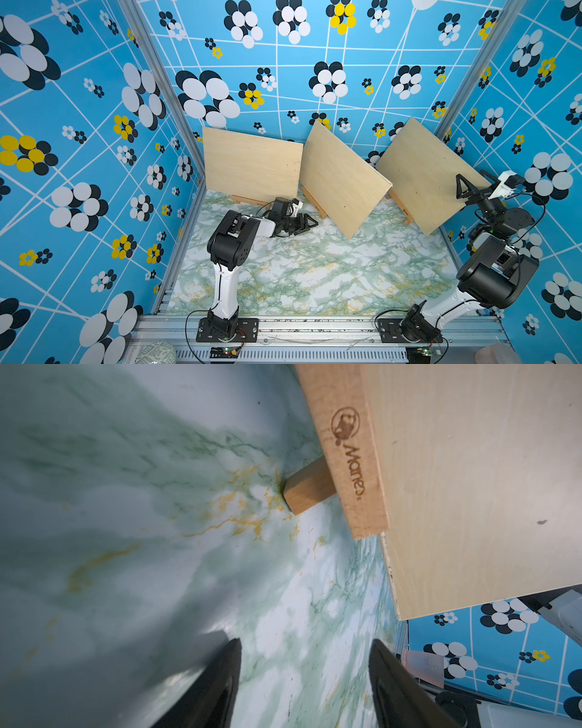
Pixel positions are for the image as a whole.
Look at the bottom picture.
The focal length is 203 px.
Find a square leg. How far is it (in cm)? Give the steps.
Pixel: (308, 489)
Edge pixels: (300, 470), (318, 502)
Apparent span = √((318 - 300)² + (502 - 470)²) = 37 px
True span ≈ 2.1 cm
Distance from the camera = focal length × true span / apparent span = 203 × 2.1 / 37 = 11.5 cm
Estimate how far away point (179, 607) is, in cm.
7.4
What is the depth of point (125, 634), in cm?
6.1
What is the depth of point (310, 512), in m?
0.15
